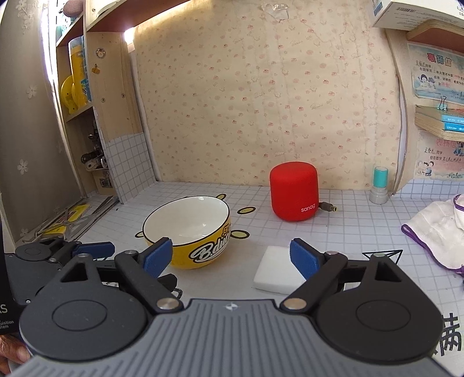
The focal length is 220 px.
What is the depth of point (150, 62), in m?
0.440
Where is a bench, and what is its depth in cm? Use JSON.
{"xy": [348, 232], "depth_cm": 28.6}
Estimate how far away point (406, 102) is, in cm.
25.9
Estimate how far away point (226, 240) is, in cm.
25.5
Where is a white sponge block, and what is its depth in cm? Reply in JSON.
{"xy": [278, 273], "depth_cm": 22.3}
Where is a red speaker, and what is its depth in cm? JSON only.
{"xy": [293, 191], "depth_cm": 30.9}
